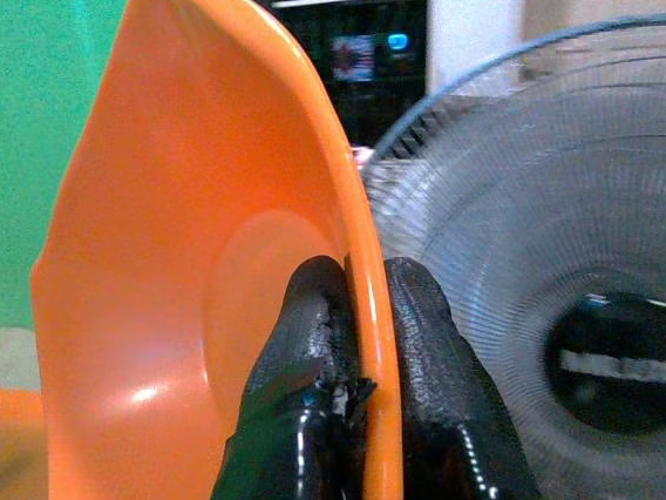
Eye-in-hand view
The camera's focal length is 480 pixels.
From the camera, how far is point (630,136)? 28.8 cm
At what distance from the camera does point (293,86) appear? 7.3 cm
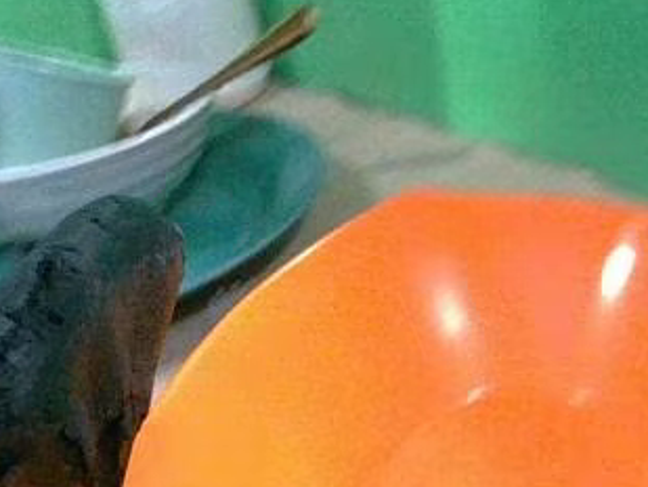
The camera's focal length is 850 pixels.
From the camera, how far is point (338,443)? 25.5 cm
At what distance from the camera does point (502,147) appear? 44.9 cm
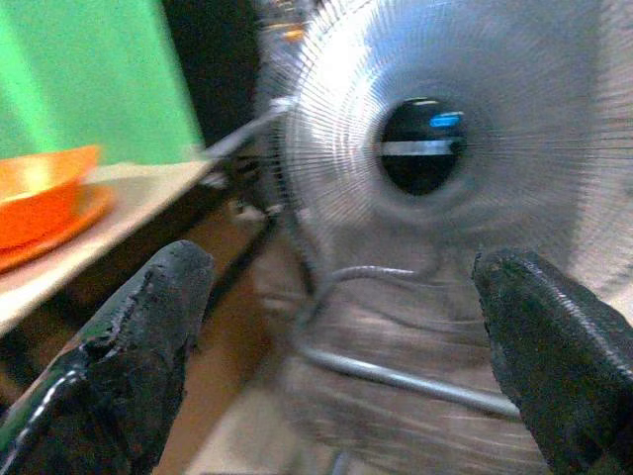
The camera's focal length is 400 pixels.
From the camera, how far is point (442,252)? 45.0 cm
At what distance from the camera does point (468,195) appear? 38.6 cm
